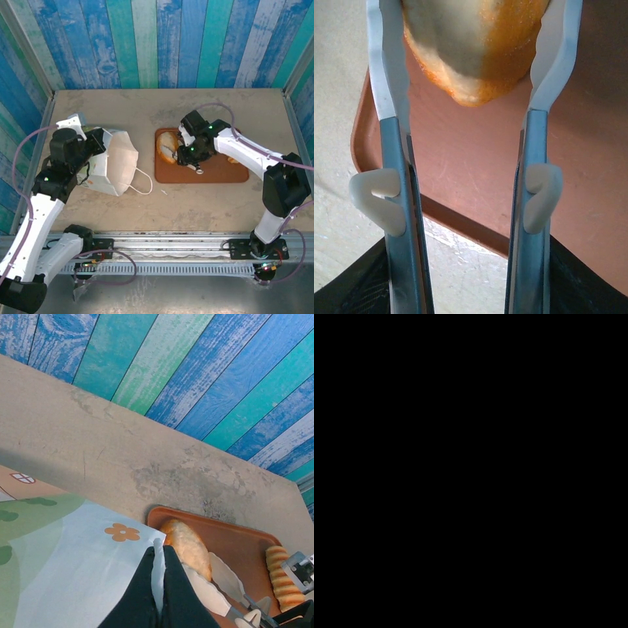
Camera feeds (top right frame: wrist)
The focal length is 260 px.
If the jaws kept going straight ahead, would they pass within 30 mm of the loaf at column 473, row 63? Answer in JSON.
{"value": false}
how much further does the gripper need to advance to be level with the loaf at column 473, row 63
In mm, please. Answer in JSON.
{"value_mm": 56}
